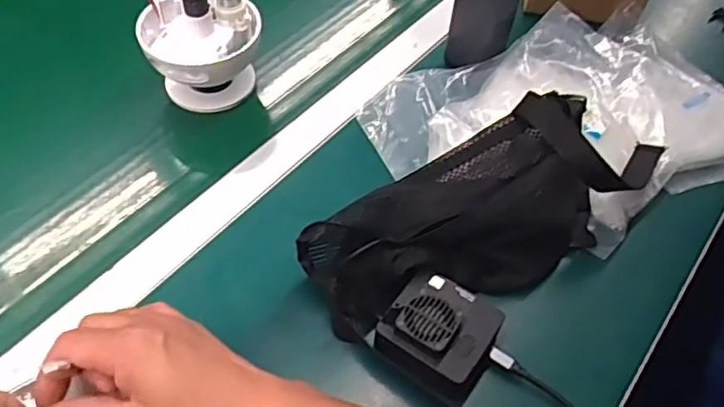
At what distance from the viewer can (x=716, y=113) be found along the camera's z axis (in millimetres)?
601

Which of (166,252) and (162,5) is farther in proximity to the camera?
(162,5)

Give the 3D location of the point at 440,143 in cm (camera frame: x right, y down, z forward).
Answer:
(7.3, -5.6, 59.4)

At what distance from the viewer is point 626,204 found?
552mm

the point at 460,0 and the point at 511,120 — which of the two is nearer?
the point at 511,120

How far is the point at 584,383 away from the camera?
487 mm

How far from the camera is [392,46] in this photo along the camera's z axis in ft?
2.355

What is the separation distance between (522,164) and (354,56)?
0.936ft

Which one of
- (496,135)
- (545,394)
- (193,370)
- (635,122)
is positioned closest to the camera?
(193,370)

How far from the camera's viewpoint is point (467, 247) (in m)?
0.506

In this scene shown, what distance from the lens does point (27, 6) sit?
77.9 cm

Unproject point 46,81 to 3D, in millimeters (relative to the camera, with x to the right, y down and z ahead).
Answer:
(-410, -158, 833)

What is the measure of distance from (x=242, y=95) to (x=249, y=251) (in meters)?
0.196

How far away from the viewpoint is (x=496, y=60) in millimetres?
650

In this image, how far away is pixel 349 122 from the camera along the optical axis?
63.1cm

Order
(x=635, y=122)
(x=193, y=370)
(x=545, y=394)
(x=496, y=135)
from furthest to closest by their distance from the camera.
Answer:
(x=635, y=122) > (x=496, y=135) > (x=545, y=394) > (x=193, y=370)

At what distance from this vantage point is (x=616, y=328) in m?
0.509

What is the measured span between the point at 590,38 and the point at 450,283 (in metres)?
0.317

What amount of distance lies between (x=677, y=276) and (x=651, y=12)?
1.382ft

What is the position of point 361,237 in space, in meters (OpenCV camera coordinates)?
(0.000, 0.026, 0.478)

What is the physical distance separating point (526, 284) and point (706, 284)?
0.470 meters

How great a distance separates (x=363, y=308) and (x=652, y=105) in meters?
0.338

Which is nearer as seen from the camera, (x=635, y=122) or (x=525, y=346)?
(x=525, y=346)
